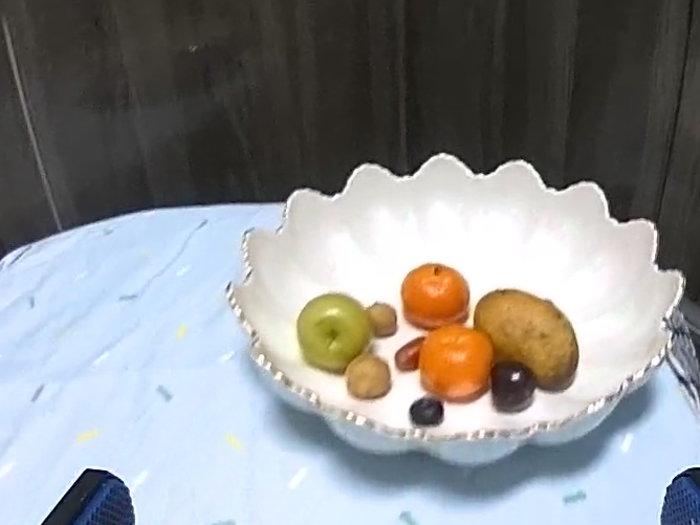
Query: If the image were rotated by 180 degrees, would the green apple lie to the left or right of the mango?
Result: right
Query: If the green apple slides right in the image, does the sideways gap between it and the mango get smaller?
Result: yes
